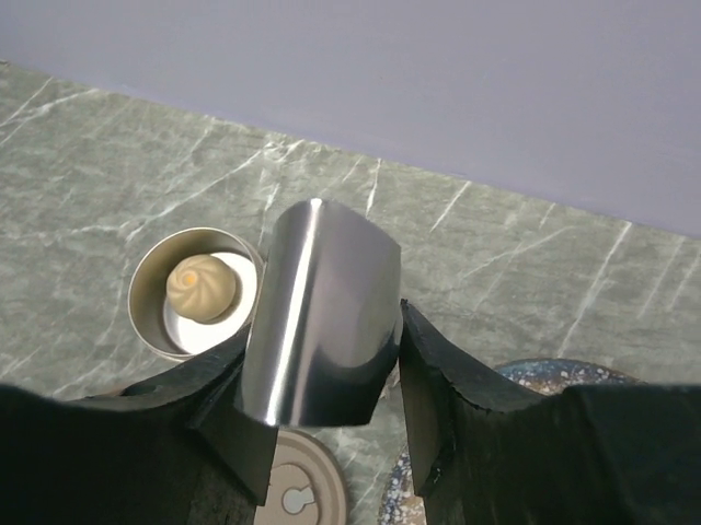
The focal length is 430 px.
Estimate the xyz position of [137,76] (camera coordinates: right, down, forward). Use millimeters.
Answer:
(-241, -201, 464)

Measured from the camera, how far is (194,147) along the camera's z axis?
1.516ft

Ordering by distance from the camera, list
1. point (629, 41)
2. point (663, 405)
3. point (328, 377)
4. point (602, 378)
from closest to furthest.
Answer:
point (663, 405)
point (328, 377)
point (629, 41)
point (602, 378)

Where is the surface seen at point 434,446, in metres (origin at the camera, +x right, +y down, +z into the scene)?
(0.013, 0.033, 0.076)

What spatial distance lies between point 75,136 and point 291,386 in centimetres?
52.8

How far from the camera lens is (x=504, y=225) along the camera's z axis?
0.40 m

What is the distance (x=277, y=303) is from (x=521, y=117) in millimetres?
308

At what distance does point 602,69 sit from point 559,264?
0.17m

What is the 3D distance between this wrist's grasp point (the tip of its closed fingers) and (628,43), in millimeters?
243

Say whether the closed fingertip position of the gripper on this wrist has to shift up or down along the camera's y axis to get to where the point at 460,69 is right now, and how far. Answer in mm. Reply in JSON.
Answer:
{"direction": "up", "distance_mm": 158}

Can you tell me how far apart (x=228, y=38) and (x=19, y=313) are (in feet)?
1.08

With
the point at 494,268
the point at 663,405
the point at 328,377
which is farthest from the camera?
the point at 494,268

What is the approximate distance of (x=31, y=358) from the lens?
397 mm

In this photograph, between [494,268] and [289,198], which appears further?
[289,198]

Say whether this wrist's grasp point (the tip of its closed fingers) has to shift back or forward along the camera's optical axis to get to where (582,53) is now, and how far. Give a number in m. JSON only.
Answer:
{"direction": "forward", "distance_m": 0.118}

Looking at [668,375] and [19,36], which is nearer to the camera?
[668,375]

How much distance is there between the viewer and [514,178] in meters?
0.40

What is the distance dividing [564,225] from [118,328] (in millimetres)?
425

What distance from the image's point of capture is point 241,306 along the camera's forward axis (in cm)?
38.0

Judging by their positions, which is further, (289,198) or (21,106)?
(21,106)

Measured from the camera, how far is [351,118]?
40.3 centimetres

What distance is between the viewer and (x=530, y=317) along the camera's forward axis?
0.37 metres

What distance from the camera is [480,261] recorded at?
0.39 m

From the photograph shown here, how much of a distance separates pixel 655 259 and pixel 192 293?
404 mm

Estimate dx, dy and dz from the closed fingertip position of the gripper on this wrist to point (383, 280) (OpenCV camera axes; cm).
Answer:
(1.2, -1.3, -4.1)

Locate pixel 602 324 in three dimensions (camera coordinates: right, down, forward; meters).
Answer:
(0.208, 0.055, 0.364)

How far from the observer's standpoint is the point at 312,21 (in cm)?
31.9
